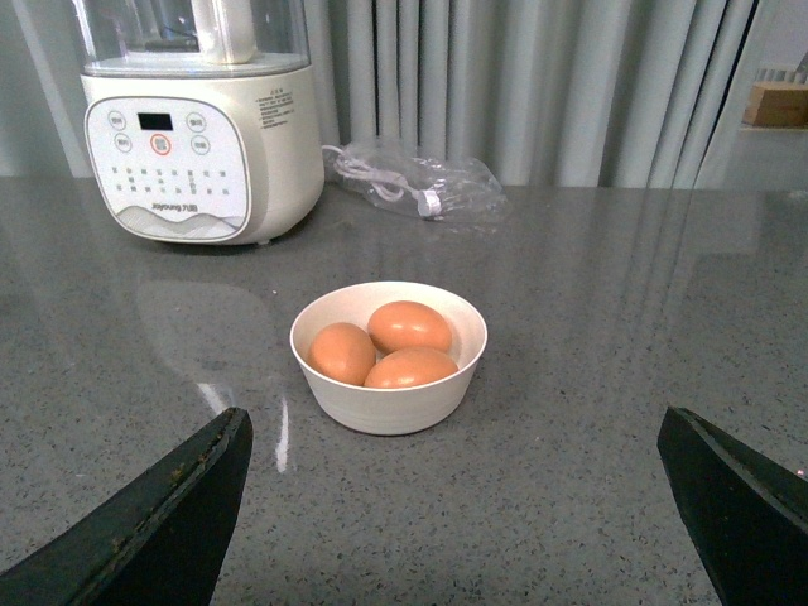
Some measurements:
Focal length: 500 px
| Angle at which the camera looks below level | 30 degrees |
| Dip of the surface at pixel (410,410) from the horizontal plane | 76 degrees |
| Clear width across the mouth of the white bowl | 11 cm |
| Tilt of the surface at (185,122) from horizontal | 90 degrees |
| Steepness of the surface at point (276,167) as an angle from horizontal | 88 degrees |
